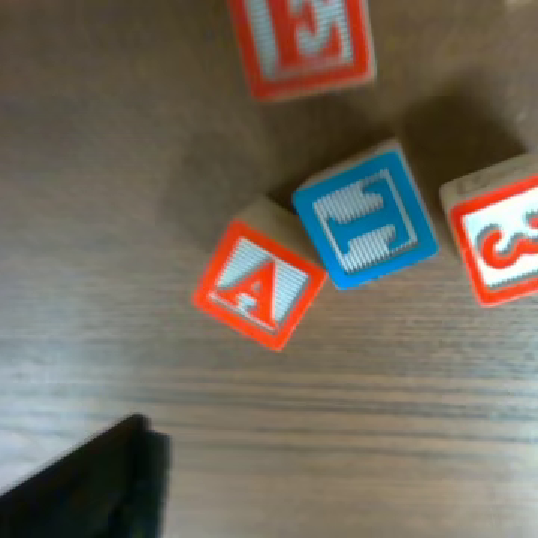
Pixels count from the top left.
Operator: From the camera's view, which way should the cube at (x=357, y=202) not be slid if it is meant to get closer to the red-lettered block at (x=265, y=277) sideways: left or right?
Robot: Right.
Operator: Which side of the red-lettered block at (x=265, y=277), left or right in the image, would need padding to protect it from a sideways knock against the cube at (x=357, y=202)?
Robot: Right.
